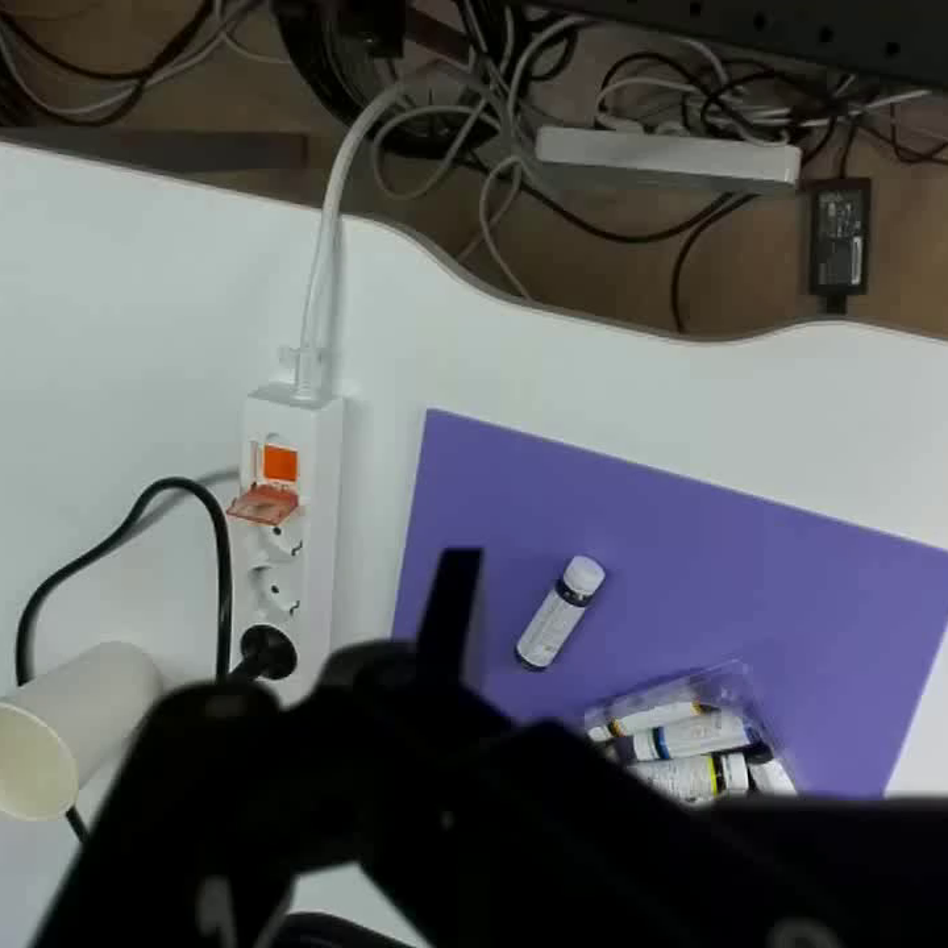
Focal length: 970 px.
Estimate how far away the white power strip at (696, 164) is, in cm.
115.7
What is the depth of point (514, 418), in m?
0.572
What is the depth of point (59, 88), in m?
1.368
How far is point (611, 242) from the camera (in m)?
1.247
